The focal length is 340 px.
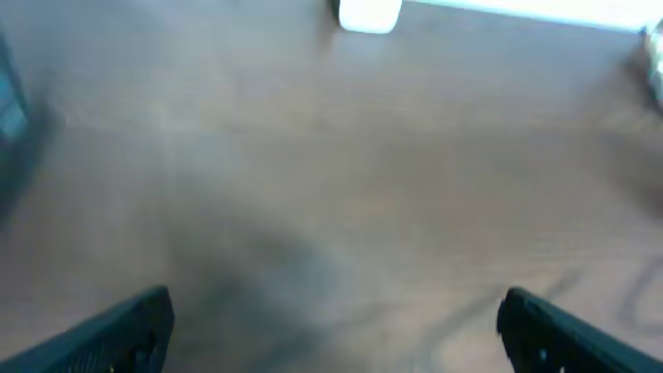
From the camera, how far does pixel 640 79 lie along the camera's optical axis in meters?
0.61

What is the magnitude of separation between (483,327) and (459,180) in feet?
0.46

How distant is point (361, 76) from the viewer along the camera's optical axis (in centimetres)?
39.7

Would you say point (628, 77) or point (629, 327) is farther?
point (628, 77)

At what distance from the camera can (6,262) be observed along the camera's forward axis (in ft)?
0.62

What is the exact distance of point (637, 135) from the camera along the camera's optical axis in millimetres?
472

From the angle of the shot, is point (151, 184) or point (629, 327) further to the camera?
point (629, 327)

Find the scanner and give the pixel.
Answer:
[369, 16]

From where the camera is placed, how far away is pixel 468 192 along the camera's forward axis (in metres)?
0.32

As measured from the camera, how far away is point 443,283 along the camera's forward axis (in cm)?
25.1

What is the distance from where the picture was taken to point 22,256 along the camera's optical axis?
0.19 meters

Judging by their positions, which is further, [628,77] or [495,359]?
[628,77]

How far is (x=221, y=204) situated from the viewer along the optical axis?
0.25 m

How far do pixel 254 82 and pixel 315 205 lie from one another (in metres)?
0.16

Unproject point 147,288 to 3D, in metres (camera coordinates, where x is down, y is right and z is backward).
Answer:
(0.060, -0.111, -0.199)

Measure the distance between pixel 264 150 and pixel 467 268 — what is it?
192mm

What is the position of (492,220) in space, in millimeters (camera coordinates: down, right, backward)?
(30, 144, -303)

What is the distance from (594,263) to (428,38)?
37.1cm
